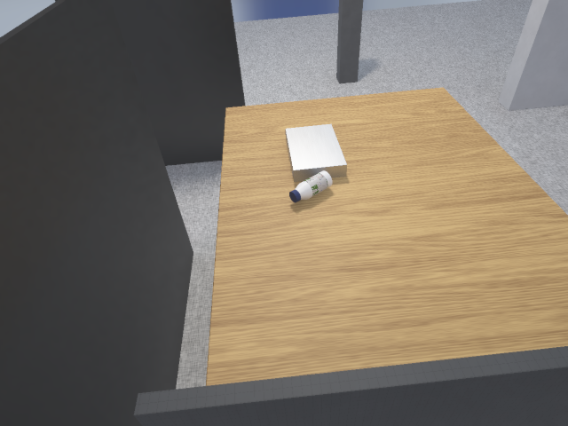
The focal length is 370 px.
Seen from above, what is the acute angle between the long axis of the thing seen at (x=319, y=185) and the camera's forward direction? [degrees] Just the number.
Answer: 55
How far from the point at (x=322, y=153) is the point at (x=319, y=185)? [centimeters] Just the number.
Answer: 13.6
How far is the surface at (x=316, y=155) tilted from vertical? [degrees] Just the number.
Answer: 90
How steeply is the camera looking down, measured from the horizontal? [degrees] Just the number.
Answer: 42
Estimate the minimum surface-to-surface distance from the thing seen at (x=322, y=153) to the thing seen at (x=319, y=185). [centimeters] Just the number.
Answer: 1.0
